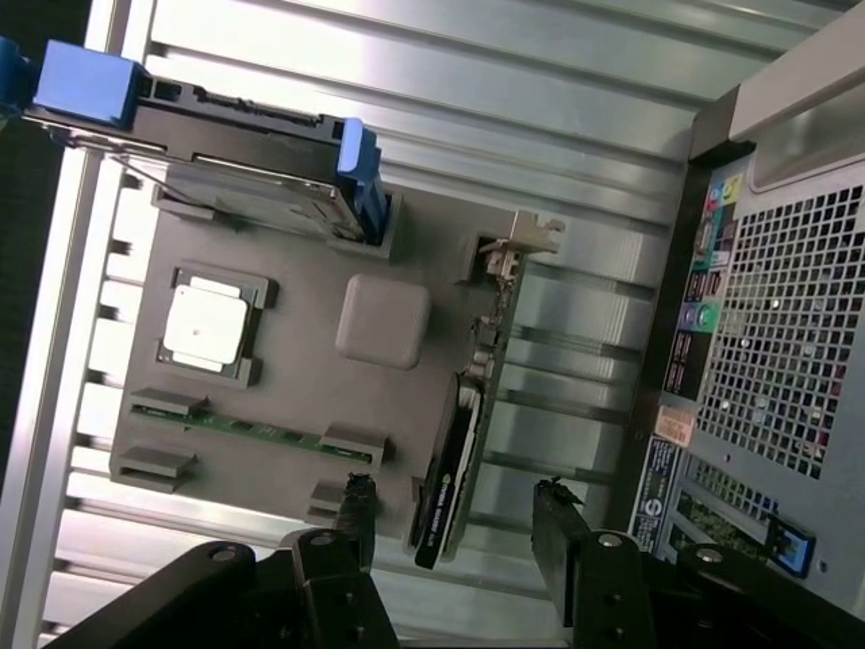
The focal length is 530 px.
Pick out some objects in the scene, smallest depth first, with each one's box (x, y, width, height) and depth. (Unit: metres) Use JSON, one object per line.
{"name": "green RAM stick", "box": [132, 406, 241, 58], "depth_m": 0.300}
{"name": "gray motherboard mockup", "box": [112, 188, 442, 350], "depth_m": 0.317}

